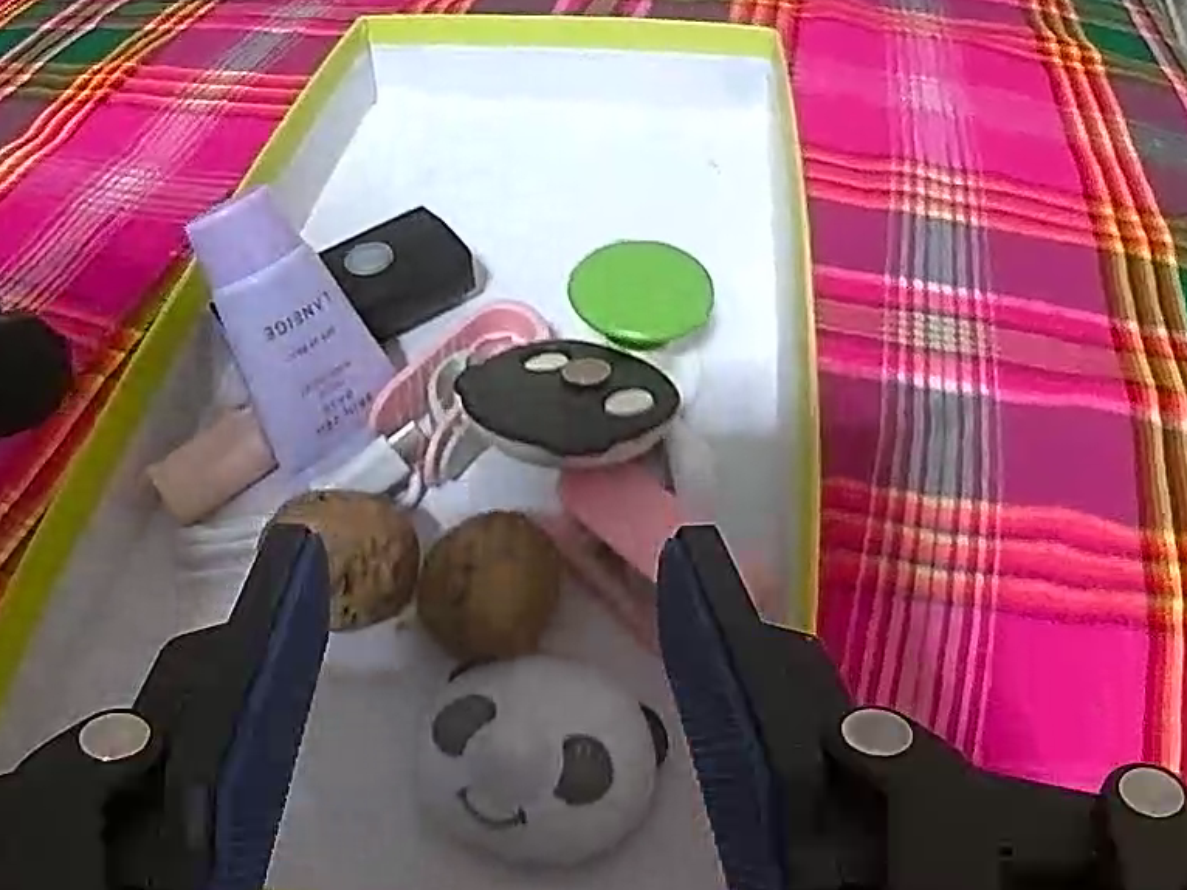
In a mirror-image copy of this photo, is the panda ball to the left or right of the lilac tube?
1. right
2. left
2. left
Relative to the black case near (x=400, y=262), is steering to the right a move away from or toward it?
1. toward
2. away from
2. away from
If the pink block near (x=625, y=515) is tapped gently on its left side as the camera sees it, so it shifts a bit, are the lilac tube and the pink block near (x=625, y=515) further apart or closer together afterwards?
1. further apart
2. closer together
1. further apart
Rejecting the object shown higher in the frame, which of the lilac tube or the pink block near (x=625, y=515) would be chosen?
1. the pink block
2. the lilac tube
1. the pink block
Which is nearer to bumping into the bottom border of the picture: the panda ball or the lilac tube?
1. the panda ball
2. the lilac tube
1. the panda ball
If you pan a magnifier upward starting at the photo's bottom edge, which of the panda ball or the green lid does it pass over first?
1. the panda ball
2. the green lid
1. the panda ball
